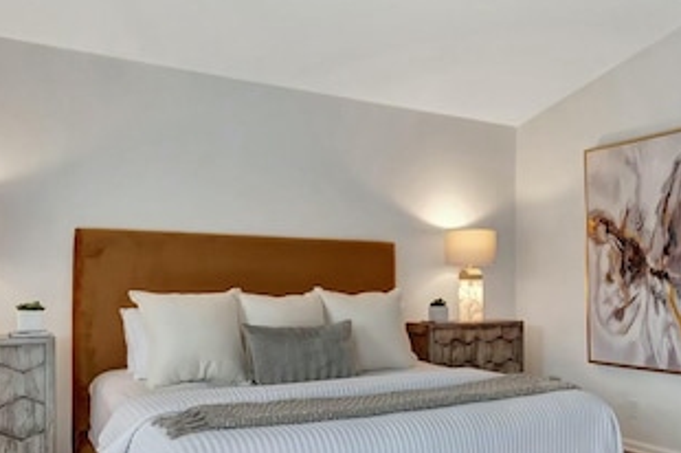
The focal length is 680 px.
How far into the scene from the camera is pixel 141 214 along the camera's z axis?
13.9 feet

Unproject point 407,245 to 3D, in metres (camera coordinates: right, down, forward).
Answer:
(0.52, 0.15, 5.10)

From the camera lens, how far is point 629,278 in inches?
172

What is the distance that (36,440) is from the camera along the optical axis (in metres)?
3.45

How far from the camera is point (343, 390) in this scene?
3026mm

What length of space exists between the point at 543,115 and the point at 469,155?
66 cm

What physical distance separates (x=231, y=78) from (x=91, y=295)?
5.29 ft

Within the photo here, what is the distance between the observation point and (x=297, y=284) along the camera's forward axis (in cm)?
455

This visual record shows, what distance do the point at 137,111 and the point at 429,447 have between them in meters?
2.86

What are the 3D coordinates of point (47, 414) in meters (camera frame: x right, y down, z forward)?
(-1.43, 0.94, 3.45)

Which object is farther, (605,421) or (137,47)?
(137,47)

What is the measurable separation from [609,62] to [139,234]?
10.8 ft

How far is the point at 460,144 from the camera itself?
211 inches

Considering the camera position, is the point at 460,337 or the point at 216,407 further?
the point at 460,337

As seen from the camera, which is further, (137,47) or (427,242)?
(427,242)

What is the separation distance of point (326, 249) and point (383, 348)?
42.8 inches

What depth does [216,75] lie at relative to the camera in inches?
177

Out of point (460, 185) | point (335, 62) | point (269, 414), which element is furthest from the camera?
point (460, 185)

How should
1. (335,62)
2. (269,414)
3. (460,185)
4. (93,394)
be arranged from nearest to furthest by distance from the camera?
(269,414) < (93,394) < (335,62) < (460,185)

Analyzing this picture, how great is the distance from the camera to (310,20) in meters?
4.00

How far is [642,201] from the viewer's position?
4290mm

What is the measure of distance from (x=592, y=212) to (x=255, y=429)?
333 centimetres

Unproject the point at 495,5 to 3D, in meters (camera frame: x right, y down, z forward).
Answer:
(0.90, -1.26, 3.94)
